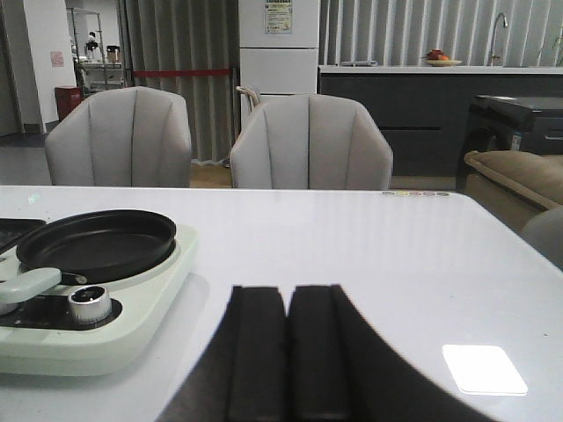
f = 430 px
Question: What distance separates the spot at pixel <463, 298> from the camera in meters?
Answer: 0.522 m

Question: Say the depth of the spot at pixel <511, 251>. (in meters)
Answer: 0.644 m

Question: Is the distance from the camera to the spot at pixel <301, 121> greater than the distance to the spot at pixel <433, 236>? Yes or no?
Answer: yes

